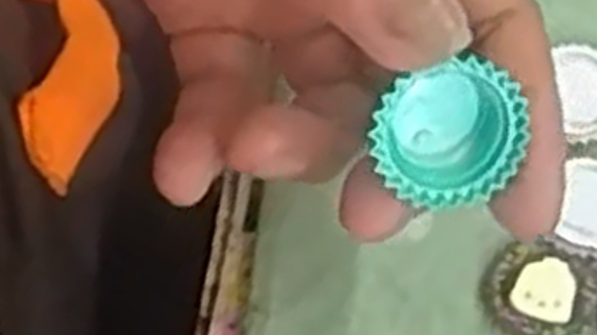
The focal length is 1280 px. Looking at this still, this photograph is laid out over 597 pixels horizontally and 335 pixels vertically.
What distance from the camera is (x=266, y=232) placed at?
1.074ft

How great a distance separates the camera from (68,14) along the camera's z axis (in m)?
0.399

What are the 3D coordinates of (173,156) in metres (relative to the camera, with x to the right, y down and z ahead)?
(-0.026, -0.002, 0.275)

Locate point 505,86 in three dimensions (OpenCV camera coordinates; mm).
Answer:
(41, -16, 252)

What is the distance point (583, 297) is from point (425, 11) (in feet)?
0.360

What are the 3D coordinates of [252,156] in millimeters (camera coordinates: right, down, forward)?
(-10, -2, 270)

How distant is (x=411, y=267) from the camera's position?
326 millimetres

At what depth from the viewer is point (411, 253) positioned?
0.327 meters

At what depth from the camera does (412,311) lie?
0.323m

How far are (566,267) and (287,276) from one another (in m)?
0.070

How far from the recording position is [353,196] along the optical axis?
260mm

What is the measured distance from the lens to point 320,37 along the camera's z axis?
0.990 feet

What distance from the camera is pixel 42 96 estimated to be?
0.390 m

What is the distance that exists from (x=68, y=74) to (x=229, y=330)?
4.28 inches

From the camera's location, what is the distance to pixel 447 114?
264mm
